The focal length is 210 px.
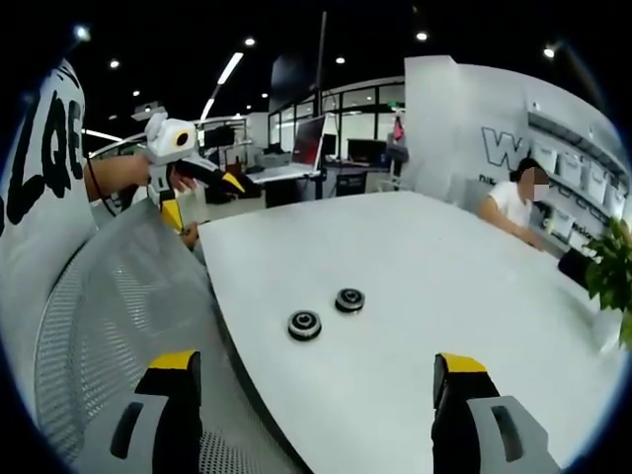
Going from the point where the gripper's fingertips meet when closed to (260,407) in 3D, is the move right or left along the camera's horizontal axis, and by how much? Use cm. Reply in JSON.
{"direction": "left", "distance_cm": 6.7}

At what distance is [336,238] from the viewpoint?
511 mm

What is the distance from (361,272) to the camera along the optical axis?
388mm

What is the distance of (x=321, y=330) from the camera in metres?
0.258

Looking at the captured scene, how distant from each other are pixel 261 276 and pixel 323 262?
0.414 ft

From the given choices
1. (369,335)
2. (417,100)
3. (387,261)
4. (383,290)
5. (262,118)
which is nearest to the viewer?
(369,335)

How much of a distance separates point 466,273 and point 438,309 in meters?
0.179

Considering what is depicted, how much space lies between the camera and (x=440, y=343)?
238mm

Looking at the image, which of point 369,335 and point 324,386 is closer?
point 324,386

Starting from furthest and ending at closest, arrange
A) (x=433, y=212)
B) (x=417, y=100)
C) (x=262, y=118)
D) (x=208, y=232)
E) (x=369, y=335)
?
(x=262, y=118), (x=417, y=100), (x=433, y=212), (x=208, y=232), (x=369, y=335)

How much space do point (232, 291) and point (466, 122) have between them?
8.298 feet

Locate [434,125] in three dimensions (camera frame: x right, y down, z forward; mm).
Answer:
(1311, -1406, 1775)

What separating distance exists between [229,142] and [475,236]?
3309 mm

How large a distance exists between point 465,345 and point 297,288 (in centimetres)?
28.3

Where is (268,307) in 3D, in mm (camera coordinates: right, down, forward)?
(-75, 84, 297)

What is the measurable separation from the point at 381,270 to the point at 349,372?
23.1 cm

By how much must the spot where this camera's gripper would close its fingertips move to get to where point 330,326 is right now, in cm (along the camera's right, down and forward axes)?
(1.2, 4.1, 14.6)

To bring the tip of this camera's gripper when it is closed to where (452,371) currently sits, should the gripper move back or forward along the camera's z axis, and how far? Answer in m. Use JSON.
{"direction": "back", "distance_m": 0.052}

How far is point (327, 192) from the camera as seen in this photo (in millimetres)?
2149

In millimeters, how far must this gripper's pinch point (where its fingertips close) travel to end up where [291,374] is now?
116

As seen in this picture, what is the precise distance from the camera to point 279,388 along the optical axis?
0.188 m

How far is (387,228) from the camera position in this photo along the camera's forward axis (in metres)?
0.594

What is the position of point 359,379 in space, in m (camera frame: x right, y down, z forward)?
(0.047, 0.145, 0.200)

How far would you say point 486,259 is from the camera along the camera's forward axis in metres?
0.457

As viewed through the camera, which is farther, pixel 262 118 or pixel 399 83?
pixel 262 118

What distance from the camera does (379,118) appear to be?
292.3cm

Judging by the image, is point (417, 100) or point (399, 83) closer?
point (417, 100)
